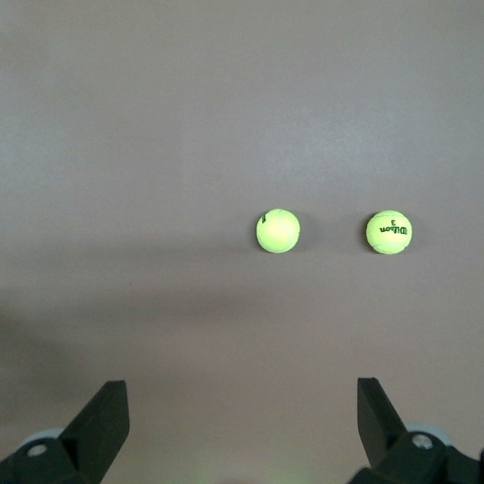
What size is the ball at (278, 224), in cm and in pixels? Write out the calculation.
Real size: about 6.5 cm
Edge pixels: (278, 209), (278, 252)
Apparent size = 252 - 209 = 43 px
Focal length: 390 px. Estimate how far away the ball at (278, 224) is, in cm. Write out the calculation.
Depth = focal length * real size / apparent size = 390 * 6.5 / 43 = 59.0 cm
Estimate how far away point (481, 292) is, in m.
0.651
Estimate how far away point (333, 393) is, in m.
0.678
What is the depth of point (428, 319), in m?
0.658
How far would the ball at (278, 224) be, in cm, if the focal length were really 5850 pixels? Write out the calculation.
Depth = focal length * real size / apparent size = 5850 * 6.5 / 43 = 884.3 cm
